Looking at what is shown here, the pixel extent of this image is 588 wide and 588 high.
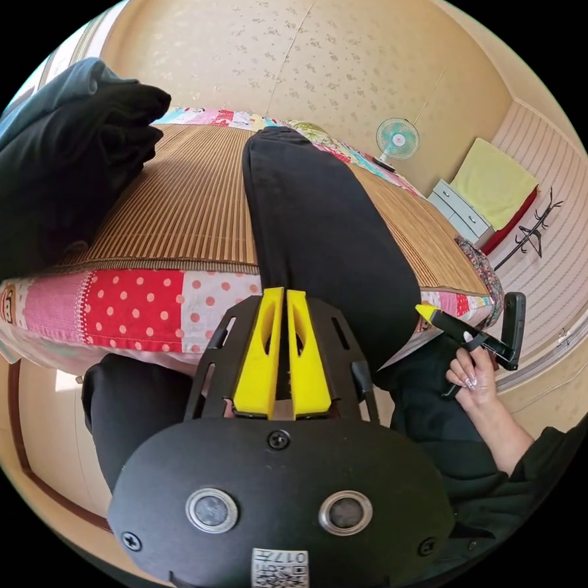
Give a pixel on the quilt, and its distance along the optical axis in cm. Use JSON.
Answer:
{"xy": [139, 307], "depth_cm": 15.0}

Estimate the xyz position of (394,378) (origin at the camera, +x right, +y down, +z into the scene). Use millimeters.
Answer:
(269, 224, 428)

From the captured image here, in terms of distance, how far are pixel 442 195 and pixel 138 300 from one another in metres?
2.83

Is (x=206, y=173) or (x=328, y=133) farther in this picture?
(x=328, y=133)

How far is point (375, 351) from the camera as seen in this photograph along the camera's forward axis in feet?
0.84

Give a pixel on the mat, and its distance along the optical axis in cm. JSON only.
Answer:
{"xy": [191, 202], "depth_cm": 24.6}

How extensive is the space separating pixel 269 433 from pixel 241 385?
0.079 ft

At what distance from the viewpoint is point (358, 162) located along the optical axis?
3.291 feet

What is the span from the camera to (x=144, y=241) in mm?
179

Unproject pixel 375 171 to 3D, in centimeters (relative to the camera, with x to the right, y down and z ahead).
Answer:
(53.6, -79.5, 100.0)

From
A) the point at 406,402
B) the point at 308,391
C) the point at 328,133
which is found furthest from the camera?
the point at 328,133

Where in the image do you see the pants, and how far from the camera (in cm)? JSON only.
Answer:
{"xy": [324, 235], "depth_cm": 27.8}

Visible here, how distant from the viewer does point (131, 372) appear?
15.3 centimetres

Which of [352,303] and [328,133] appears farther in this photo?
[328,133]

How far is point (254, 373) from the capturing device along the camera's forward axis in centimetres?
7.1

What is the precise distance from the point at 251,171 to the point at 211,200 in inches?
5.52

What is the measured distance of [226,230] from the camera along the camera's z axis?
23.2 cm

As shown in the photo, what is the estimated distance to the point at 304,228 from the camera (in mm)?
272

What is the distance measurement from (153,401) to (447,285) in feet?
2.09

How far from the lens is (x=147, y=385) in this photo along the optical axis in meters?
0.16
